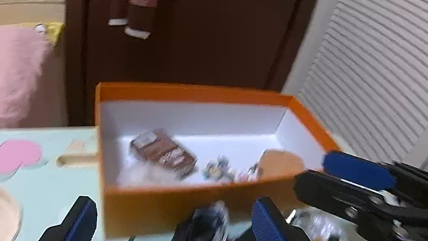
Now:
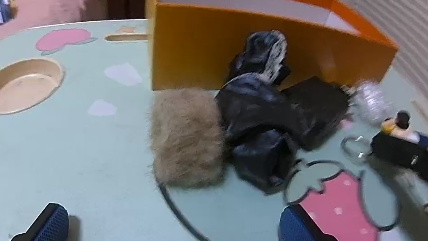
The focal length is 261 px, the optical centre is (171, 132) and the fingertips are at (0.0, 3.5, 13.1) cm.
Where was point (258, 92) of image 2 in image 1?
out of view
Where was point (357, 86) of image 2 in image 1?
[303, 208]
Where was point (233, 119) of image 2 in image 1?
out of view
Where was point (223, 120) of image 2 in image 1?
out of view
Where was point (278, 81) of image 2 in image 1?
out of view
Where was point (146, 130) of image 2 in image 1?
out of view
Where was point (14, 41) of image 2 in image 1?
out of view
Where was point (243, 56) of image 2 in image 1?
[188, 232]
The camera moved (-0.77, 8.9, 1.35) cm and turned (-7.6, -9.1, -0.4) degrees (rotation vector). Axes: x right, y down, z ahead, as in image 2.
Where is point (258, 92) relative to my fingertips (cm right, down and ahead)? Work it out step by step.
Same point in image 1: out of view, so can't triangulate
Depth by eye ≈ 13.3 cm
Right of the camera ≈ 4.6 cm
Down from the camera ≈ -2.1 cm
Offset = (right, down, depth) - fingertips = (4.6, -2.1, 13.3) - (0.0, 3.5, 13.1) = (4.6, -5.6, 0.2) cm
Would closing now pinch that exact spot? no
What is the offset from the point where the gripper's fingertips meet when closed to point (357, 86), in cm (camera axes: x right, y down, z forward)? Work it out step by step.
Same point in image 1: (303, 208)
Lens distortion: too large to triangulate
Depth by eye ≈ 20.0 cm
Right of the camera ≈ 17.6 cm
Down from the camera ≈ -4.4 cm
Offset = (right, down, depth) - fingertips = (17.6, -4.4, 20.0) - (0.0, 3.5, 13.1) = (17.6, -7.9, 6.9) cm
Would closing now pinch that exact spot? no
